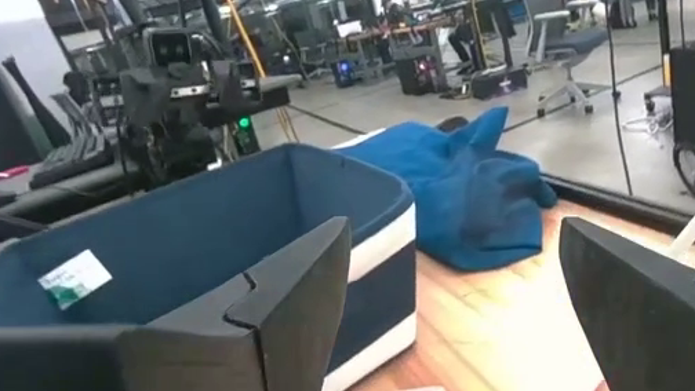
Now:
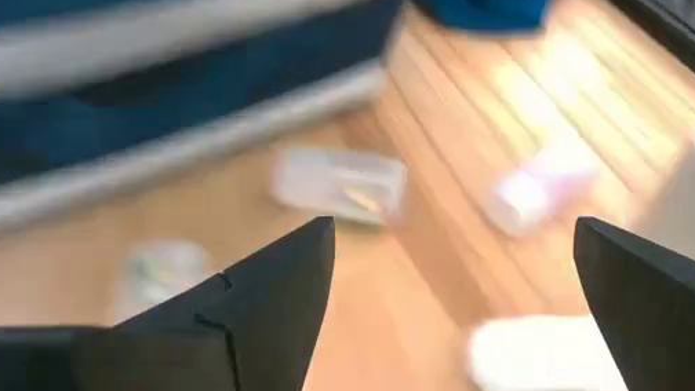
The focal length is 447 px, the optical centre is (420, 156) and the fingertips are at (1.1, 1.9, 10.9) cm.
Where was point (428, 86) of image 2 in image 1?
[455, 318]
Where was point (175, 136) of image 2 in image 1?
out of view
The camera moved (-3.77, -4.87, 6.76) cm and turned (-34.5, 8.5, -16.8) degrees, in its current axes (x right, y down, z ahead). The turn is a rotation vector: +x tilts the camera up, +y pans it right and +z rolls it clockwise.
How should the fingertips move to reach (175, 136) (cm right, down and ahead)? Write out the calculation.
In image 1: out of view, so can't triangulate
Depth by eye ≈ 21.9 cm
Right of the camera = (x - centre x) · depth / focal length = (175 - 420) · 21.9 / 447 = -12.0 cm
Down from the camera = (y - centre y) · depth / focal length = (136 - 156) · 21.9 / 447 = -1.0 cm
From the fingertips = (right, down, depth) - fingertips = (-12.0, -1.0, 21.9) - (1.1, 1.9, 10.9) = (-13.1, -2.9, 11.0) cm
Between the fingers? no
